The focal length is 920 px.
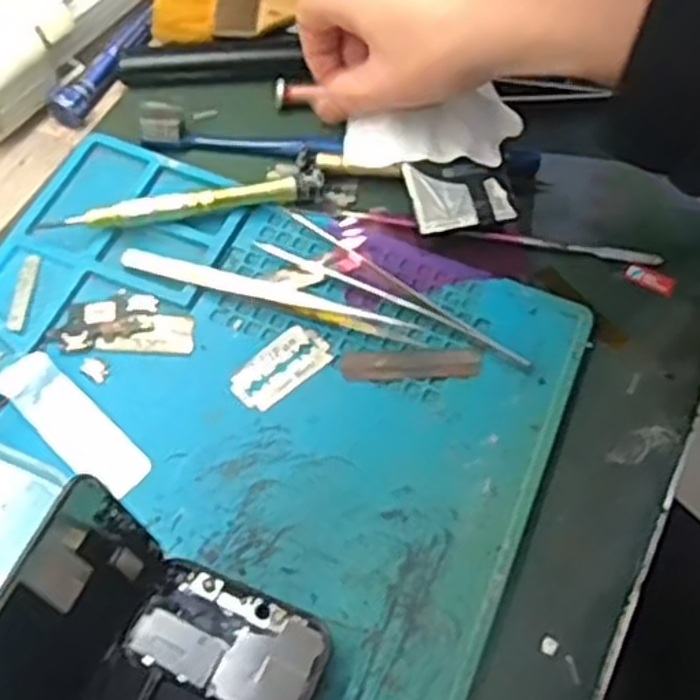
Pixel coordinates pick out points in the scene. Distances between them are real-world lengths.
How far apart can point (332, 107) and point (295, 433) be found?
16.5 cm

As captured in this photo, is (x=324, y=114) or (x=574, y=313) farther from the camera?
(x=324, y=114)

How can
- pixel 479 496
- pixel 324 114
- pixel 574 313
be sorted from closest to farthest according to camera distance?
pixel 479 496
pixel 574 313
pixel 324 114

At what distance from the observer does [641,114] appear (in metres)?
0.350

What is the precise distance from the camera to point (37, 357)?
14.48 inches

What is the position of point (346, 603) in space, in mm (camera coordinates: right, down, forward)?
(-1, 89, 324)

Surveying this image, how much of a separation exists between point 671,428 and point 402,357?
0.361 ft

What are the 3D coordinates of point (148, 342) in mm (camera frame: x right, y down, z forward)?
(-82, -3, 375)

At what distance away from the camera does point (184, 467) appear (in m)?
0.350

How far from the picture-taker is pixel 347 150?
41.9cm

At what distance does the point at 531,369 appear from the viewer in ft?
1.218

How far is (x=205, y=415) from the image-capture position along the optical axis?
0.361m

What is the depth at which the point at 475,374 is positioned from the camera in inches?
14.58

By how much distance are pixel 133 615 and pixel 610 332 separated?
0.220 meters

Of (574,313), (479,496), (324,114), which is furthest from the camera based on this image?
(324,114)

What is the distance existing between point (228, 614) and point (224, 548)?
2.6 centimetres

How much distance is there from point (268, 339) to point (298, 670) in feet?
0.439

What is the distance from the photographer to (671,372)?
14.75 inches

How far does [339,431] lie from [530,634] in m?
0.102

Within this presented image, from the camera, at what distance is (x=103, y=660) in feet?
1.005

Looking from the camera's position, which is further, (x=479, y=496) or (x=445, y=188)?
(x=445, y=188)

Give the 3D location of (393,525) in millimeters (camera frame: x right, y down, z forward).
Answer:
(16, 65, 339)

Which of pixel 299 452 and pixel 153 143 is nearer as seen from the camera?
pixel 299 452
